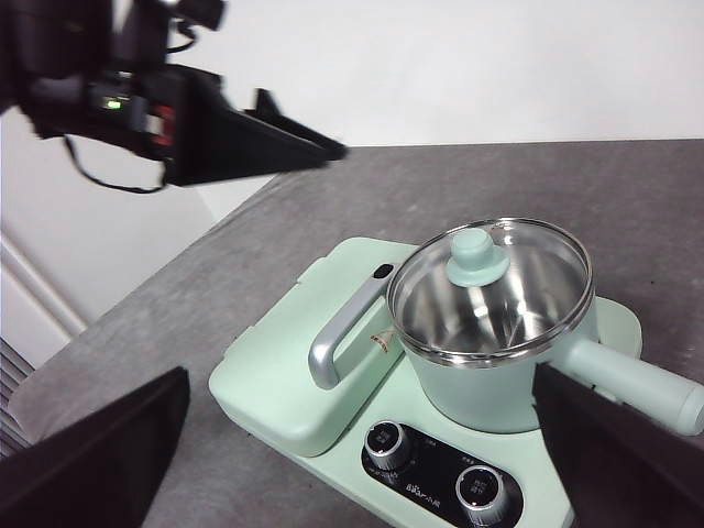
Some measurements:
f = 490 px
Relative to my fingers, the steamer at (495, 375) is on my right.
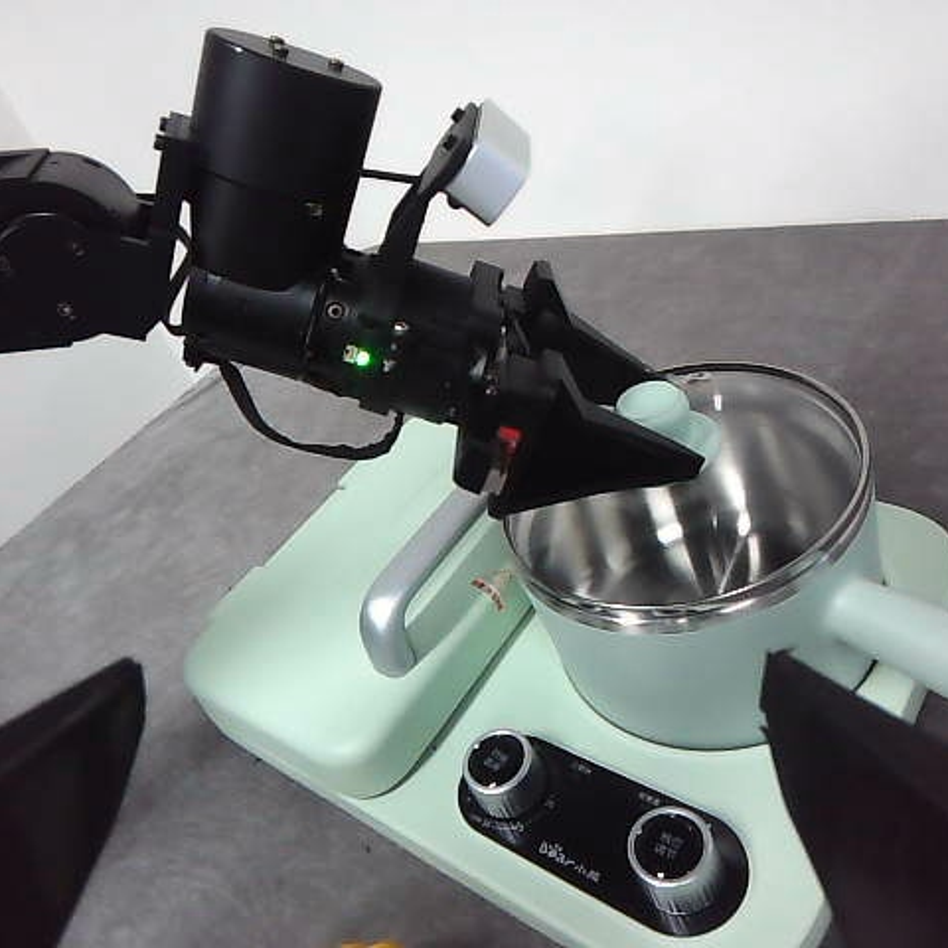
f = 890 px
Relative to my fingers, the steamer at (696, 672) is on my right.
